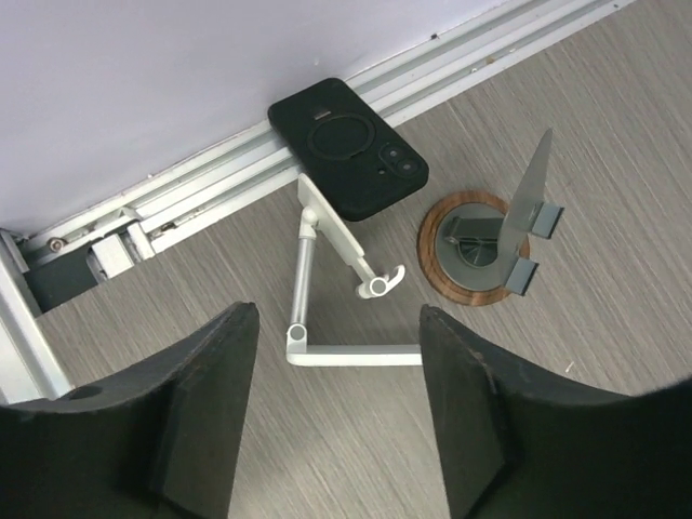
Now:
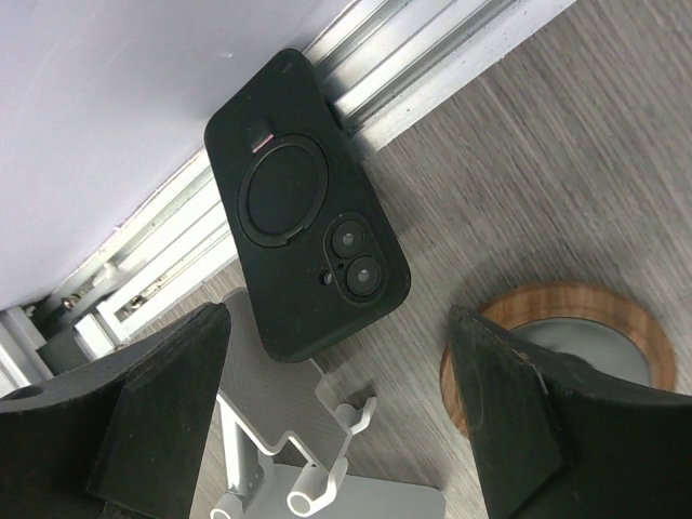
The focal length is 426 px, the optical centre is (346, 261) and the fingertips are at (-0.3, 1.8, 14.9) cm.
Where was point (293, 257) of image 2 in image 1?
[356, 164]
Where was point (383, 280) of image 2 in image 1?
[419, 167]
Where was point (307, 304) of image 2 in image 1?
[371, 182]
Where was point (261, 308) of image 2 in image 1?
[335, 189]
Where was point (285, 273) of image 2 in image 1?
[352, 171]
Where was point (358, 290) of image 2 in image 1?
[405, 172]
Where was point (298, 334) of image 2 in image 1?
[367, 196]
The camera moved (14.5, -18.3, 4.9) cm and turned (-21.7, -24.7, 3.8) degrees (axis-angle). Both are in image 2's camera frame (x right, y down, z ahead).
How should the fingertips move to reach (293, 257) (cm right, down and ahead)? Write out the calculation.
Match in image 1: (356, 164)
Lens distortion: small
Corrected for the turn = (356, 164) rotated by (21.7, 24.7, -3.8) degrees = (564, -69)
Parallax in y = -69 - 257 = -326 px
Pixels from centre = -69 - 261 = -330 px
Depth = (focal length * move down - pixels from centre * move ahead) / parallax = (426 * (-18.3) - (-330) * 4.9) / (-326) = (-7795.8 - (-1617)) / (-326) = -6178.8 / (-326) = 19.0 cm
Right of the camera = (x - centre x) * depth / focal length = (293 - 346) * 19.0 / 426 = -2.4 cm
Down from the camera = (y - centre y) * depth / focal length = (257 - 261) * 19.0 / 426 = -0.2 cm
Offset = (right, down, depth) - fingertips = (-2.4, -0.2, 19.0) - (-0.3, 1.8, 14.9) = (-2.1, -2.0, 4.1) cm
Between the fingers? no
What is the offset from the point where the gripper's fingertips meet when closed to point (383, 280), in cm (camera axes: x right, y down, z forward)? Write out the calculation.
Match in image 1: (419, 167)
Lens distortion: small
Corrected for the turn = (419, 167) rotated by (21.7, 24.7, -3.8) degrees = (666, -92)
Parallax in y = -92 - 280 = -372 px
Pixels from centre = -92 - 261 = -353 px
Depth = (focal length * move down - pixels from centre * move ahead) / parallax = (426 * (-18.3) - (-353) * 4.9) / (-372) = (-7795.8 - (-1729.7)) / (-372) = -6066.1 / (-372) = 16.3 cm
Right of the camera = (x - centre x) * depth / focal length = (383 - 346) * 16.3 / 426 = 1.4 cm
Down from the camera = (y - centre y) * depth / focal length = (280 - 261) * 16.3 / 426 = 0.7 cm
Offset = (right, down, depth) - fingertips = (1.4, 0.7, 16.3) - (-0.3, 1.8, 14.9) = (1.7, -1.1, 1.4) cm
Between the fingers? no
